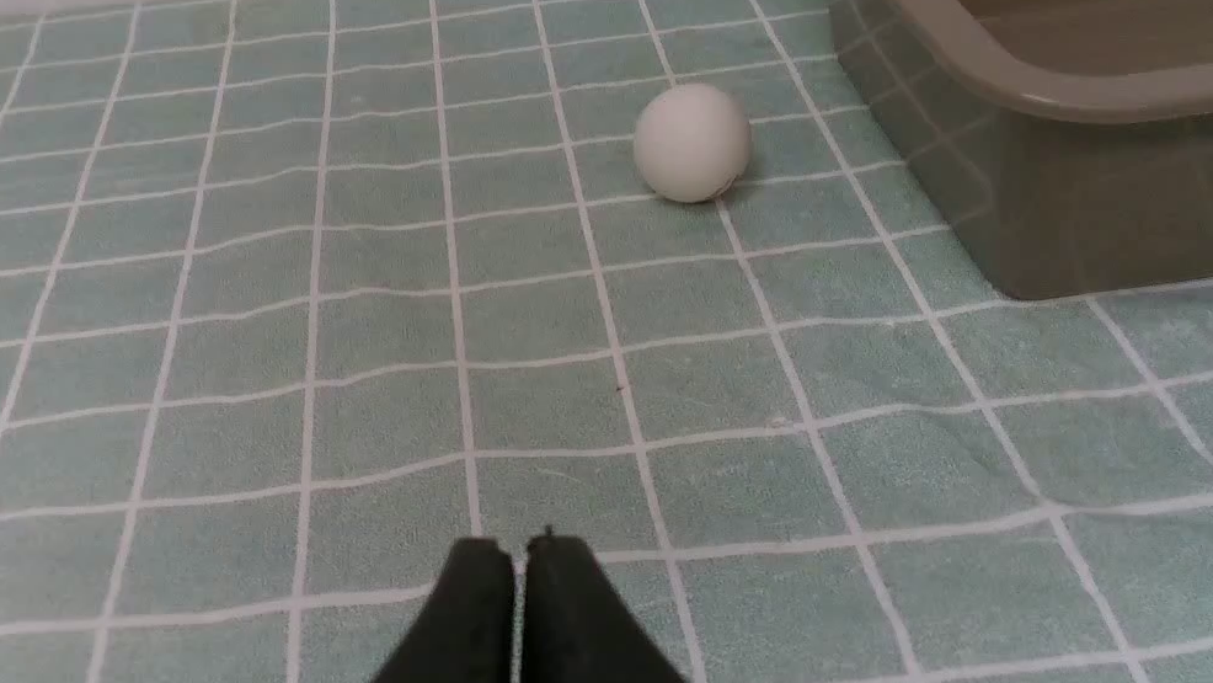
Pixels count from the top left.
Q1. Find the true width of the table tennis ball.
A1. About 1.6 inches.

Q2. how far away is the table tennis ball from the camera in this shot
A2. Around 14.5 inches.

